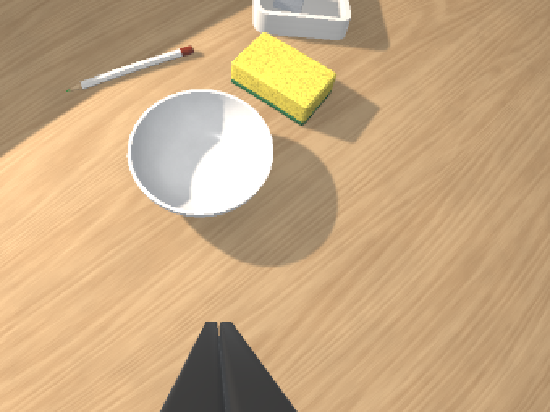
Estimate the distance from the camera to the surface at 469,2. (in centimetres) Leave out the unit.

59.1

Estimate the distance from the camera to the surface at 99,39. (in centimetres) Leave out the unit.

48.0

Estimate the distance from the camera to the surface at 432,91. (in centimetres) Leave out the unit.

50.5

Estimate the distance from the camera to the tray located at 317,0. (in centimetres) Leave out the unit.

53.8

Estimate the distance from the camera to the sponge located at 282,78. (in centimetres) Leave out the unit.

44.0

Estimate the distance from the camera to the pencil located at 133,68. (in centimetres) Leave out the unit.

45.7

